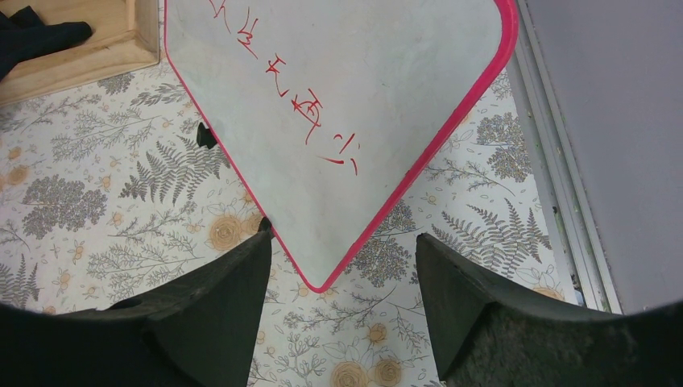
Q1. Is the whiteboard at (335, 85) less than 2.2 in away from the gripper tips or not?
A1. No

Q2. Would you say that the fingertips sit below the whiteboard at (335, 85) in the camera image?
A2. Yes

